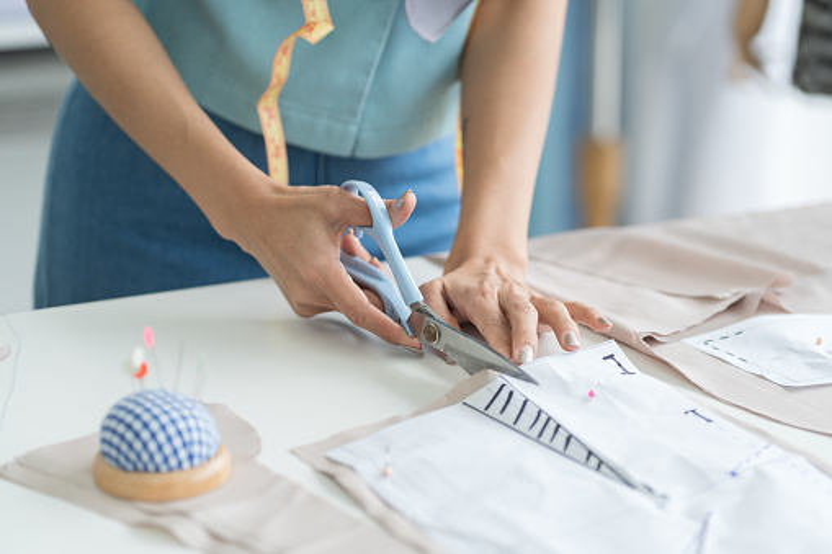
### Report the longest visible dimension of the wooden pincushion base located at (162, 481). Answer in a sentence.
The true length of the wooden pincushion base located at (162, 481), not its pixel size, is 7.4 centimeters.

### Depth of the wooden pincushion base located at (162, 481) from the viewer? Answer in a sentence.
From where the picture was taken, the wooden pincushion base located at (162, 481) is about 81.4 centimeters away.

